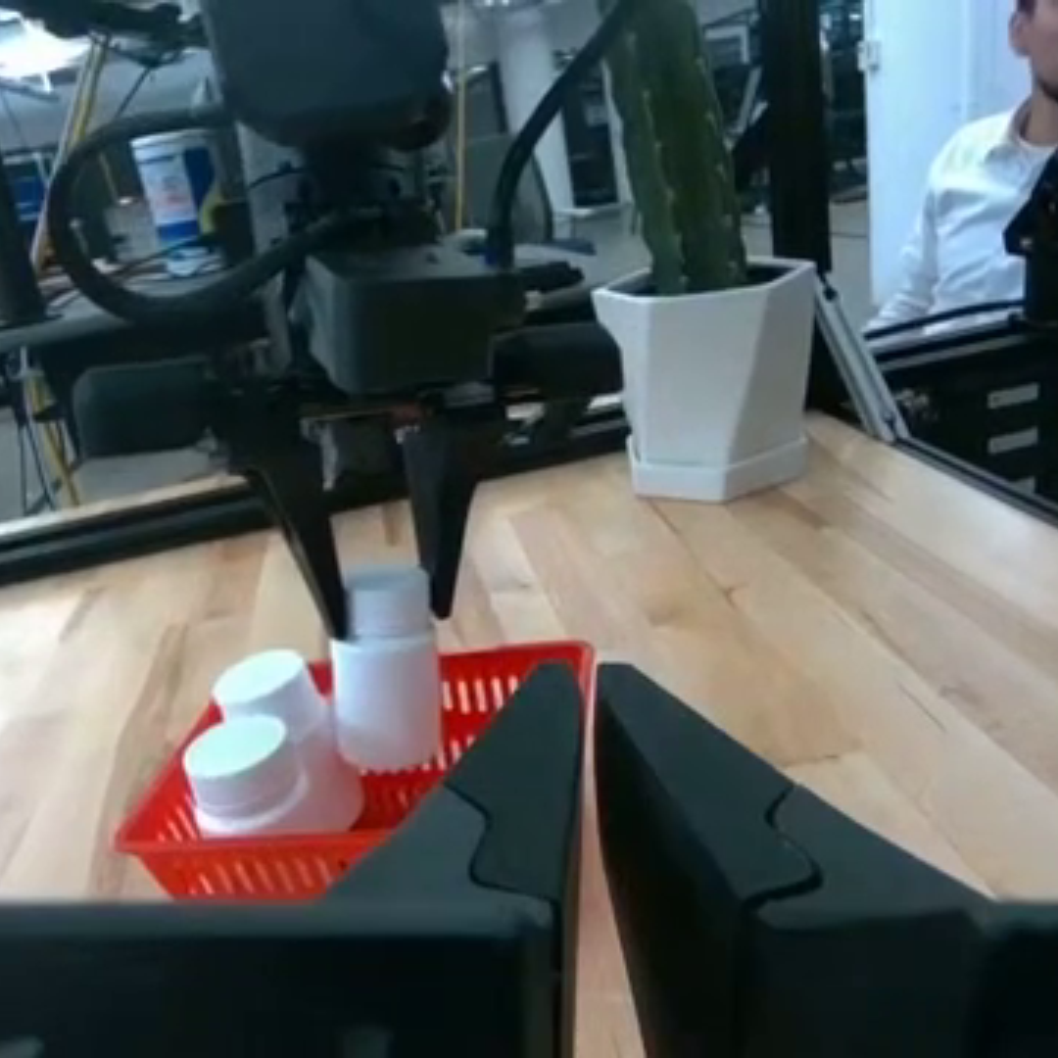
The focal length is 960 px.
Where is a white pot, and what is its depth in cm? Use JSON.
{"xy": [715, 348], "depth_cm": 58.2}
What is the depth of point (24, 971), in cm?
3.5
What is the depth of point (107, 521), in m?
0.743
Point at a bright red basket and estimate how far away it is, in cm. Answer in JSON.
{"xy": [207, 868], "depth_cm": 30.3}
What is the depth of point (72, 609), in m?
0.638
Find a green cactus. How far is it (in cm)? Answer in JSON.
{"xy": [677, 148], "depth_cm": 59.1}
